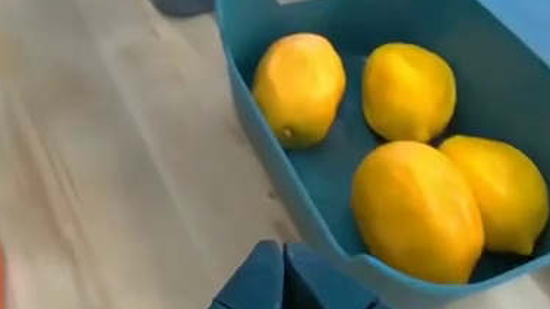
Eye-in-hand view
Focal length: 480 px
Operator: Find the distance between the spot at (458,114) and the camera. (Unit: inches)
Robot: Somewhere near 11.8 in.
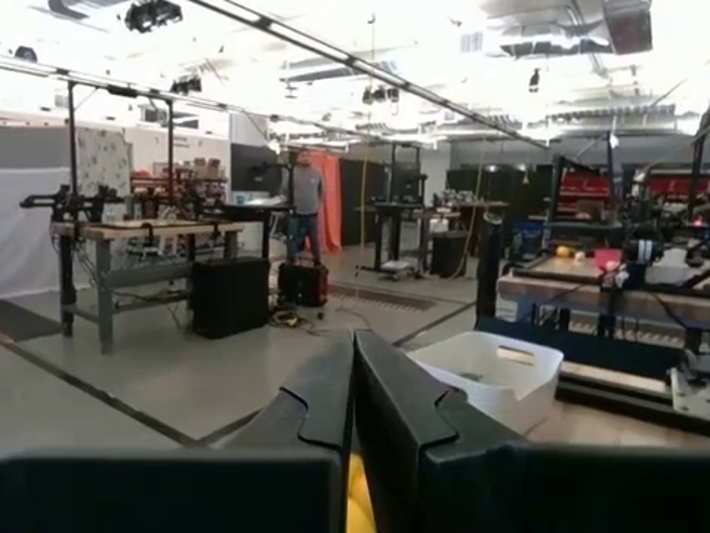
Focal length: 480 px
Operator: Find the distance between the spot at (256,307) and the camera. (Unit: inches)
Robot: Somewhere near 153.1 in.
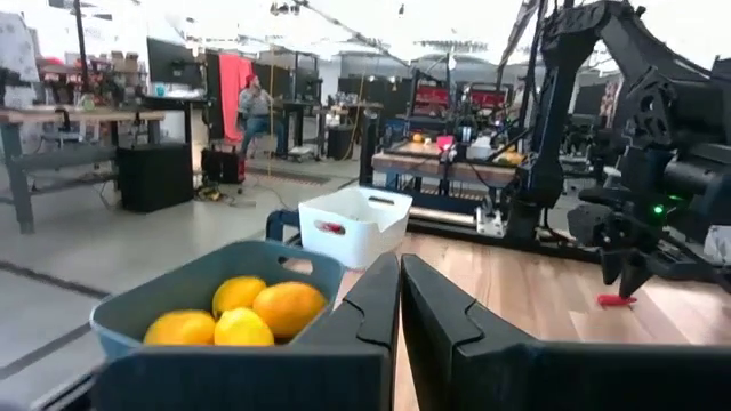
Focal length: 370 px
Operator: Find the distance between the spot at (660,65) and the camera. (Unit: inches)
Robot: Somewhere near 17.0 in.
